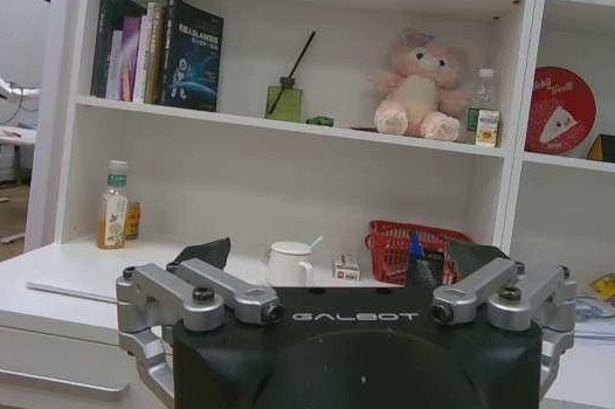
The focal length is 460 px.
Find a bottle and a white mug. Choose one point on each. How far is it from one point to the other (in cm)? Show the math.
Bottle: at (113, 209), depth ≈ 104.0 cm
White mug: at (290, 268), depth ≈ 87.5 cm
Gap in the image plane ≈ 42.2 cm
Depth gap = 104.0 - 87.5 = 16.5 cm
Total distance = sqrt(gap in the image plane^2 + depth gap^2) = sqrt(42.2^2 + 16.5^2) = 45.3 cm
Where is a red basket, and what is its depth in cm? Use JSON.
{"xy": [388, 241], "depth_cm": 103.5}
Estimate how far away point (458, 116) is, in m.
1.103
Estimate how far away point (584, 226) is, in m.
1.184
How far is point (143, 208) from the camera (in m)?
1.265
